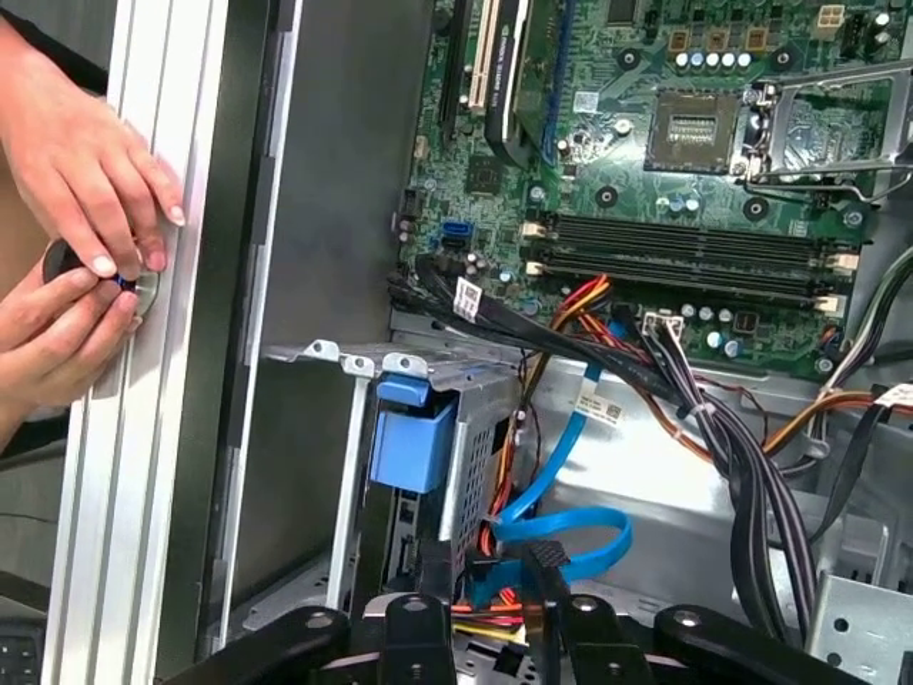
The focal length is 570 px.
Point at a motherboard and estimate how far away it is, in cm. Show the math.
Location: (664, 146)
Edges: (416, 132), (883, 194)
Size in pixels = sqrt((883 - 416)**2 + (194 - 132)**2) = 471 px
Physical size ~ 24.8 cm
Depth = focal length * physical size / size in pixels = 570 * 24.8 / 471 = 30.0 cm
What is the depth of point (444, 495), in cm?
21.1
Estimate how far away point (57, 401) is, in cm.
44.2
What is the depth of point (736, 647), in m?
0.102
